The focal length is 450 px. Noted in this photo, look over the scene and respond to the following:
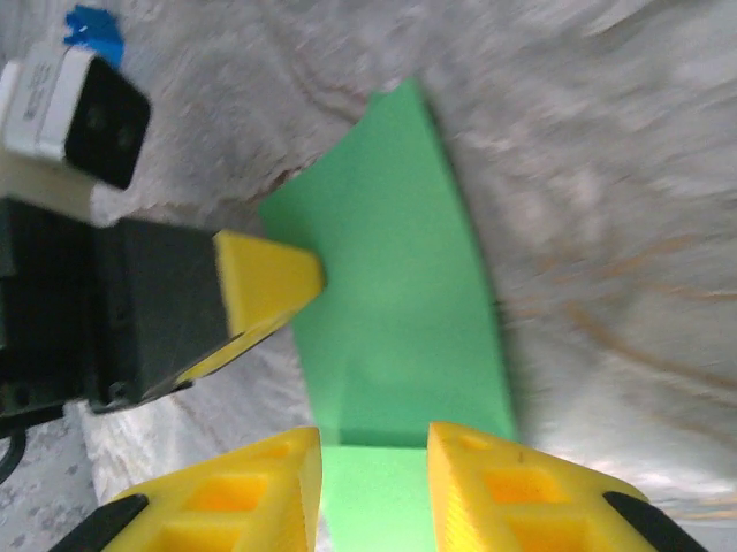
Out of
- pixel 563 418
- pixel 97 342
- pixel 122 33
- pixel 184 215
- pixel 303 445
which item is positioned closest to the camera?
pixel 303 445

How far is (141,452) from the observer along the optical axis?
1.278 feet

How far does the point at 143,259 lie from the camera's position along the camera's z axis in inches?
5.77

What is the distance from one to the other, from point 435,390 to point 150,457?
33.0cm

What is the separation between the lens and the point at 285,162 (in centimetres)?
17.8

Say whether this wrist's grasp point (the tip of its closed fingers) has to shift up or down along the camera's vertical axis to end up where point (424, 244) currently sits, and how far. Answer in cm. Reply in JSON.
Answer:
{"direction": "up", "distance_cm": 4.5}

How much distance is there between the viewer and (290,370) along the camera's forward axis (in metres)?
0.199

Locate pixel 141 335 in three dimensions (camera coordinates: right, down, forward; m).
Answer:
(-0.074, 0.019, 0.144)

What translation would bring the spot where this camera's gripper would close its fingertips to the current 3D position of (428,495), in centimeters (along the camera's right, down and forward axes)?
(1.8, 3.7, 5.4)

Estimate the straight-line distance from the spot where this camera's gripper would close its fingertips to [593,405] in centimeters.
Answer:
5.4

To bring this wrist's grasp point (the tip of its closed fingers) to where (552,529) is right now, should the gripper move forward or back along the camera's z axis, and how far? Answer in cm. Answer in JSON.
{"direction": "back", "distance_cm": 3.5}

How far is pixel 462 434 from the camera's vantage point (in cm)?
8.4

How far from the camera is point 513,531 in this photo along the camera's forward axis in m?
0.057

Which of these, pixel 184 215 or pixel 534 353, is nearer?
pixel 534 353

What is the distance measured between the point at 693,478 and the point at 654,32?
0.302ft

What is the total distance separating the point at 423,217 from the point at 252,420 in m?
0.154

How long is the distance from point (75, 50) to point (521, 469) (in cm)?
19.2

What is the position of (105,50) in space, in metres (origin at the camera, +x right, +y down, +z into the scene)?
(-0.163, -0.140, 0.274)

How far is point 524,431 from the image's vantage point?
0.121m

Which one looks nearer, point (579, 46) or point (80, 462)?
point (579, 46)

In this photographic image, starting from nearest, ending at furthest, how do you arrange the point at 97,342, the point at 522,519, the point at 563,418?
the point at 522,519
the point at 563,418
the point at 97,342

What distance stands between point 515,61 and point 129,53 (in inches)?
10.29

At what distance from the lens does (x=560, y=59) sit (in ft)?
0.330

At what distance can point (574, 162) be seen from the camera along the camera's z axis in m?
0.102

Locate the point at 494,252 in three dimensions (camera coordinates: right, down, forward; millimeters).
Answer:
(33, -6, 120)

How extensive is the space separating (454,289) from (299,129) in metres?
0.087

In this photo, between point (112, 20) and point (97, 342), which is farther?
point (112, 20)
